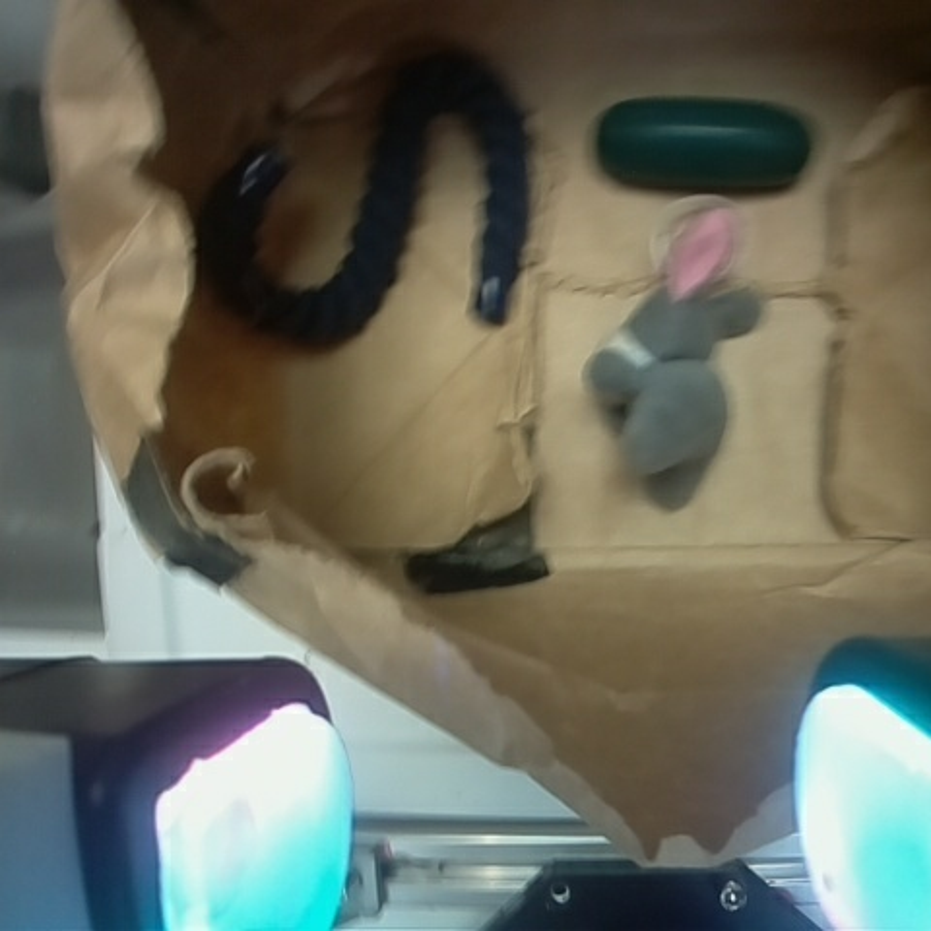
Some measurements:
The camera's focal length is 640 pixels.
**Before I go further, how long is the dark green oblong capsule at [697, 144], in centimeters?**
around 6.7 centimeters

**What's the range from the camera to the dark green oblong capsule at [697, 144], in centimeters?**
around 19.8 centimeters

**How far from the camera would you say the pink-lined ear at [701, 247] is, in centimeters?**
around 18.0 centimeters

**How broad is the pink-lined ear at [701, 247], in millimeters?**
around 22 millimeters

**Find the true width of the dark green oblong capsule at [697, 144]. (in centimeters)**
around 2.8 centimeters

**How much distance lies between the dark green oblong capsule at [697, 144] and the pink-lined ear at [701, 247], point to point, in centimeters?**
around 4.3 centimeters

